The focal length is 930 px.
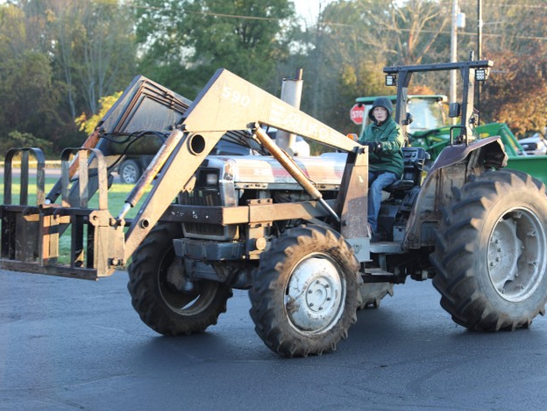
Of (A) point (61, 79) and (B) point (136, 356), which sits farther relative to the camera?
(A) point (61, 79)

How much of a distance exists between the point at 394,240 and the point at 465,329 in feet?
3.55

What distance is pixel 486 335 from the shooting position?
841 centimetres

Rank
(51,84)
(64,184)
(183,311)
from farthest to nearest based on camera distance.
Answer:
1. (51,84)
2. (183,311)
3. (64,184)

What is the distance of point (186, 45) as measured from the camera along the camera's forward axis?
56.6 metres

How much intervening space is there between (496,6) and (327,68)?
10.1 meters

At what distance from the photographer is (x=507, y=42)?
50233mm

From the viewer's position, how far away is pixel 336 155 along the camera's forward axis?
8.88 meters

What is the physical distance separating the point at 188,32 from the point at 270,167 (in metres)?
50.0

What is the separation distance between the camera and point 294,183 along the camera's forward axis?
810 cm

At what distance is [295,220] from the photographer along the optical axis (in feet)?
26.9

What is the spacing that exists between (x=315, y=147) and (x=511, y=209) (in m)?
36.0

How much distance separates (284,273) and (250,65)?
4959cm

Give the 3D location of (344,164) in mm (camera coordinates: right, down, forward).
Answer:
(654, -373, 8457)

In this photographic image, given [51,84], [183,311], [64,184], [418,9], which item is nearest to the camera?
[64,184]

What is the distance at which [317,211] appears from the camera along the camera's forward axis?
26.6 ft

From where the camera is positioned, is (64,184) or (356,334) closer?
(64,184)

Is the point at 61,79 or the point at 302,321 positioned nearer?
the point at 302,321

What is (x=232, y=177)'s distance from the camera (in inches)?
302

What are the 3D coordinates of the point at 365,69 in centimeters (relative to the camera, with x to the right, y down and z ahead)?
(470, -688, 4694)

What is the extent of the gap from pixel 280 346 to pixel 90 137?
2.58m

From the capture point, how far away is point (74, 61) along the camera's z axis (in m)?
66.2

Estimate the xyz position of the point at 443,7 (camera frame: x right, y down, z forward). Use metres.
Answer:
(9.54, -11.11, 51.84)
